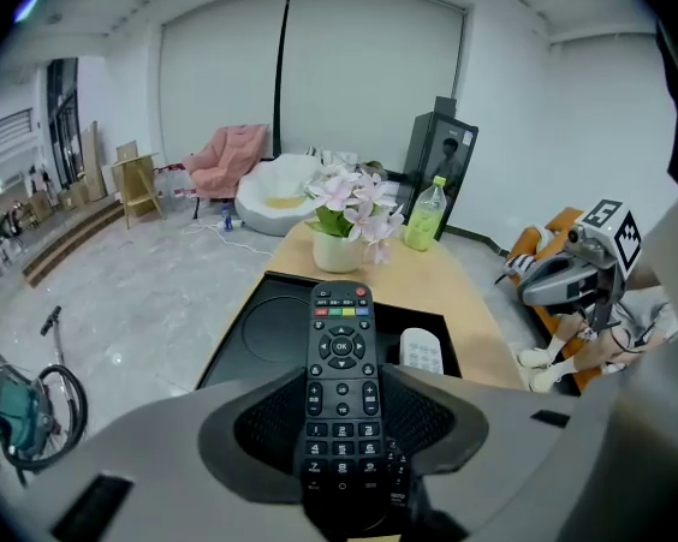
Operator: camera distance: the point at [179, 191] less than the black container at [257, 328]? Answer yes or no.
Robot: No.
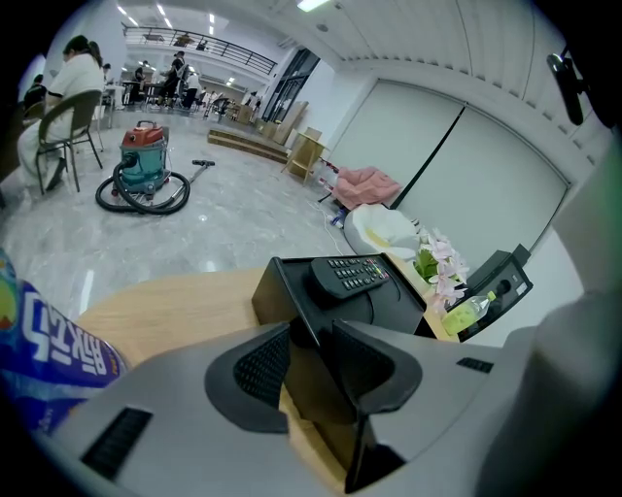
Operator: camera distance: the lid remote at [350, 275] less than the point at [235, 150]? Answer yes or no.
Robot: Yes.
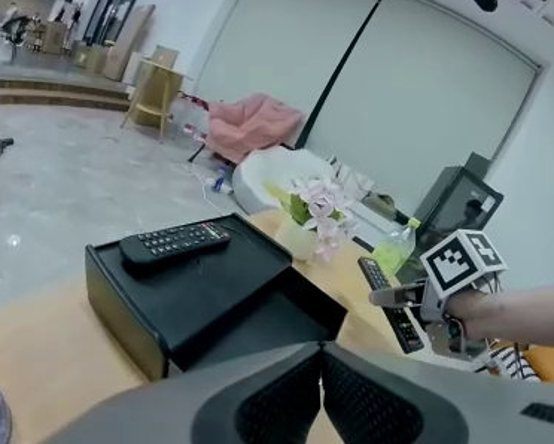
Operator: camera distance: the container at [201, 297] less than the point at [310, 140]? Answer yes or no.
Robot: Yes.
